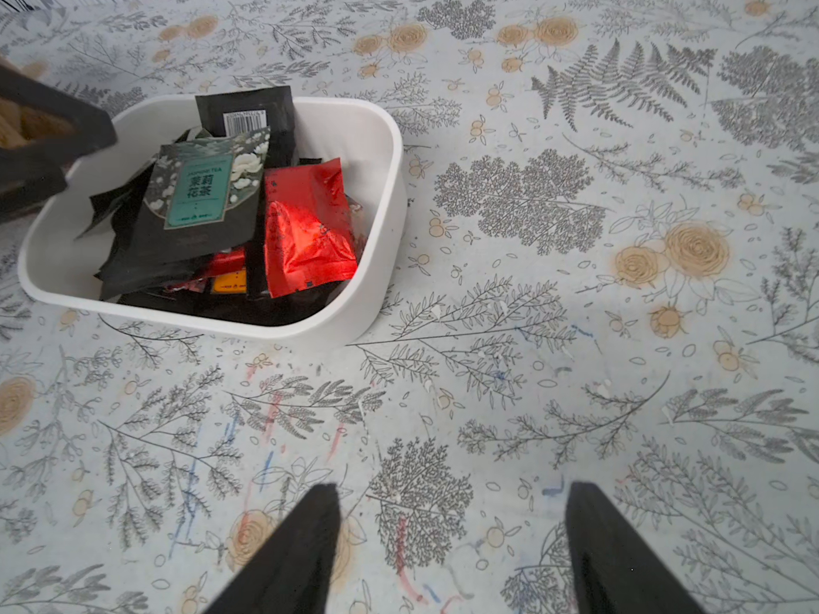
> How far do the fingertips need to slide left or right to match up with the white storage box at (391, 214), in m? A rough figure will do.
It's 0.04 m to the left.
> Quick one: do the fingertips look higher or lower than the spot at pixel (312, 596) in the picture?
The fingertips are higher in the picture.
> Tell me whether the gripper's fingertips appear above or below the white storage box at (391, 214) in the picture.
The gripper's fingertips appear below the white storage box at (391, 214) in the picture.
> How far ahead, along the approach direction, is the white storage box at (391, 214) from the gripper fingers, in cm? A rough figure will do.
About 17 cm, forward only.
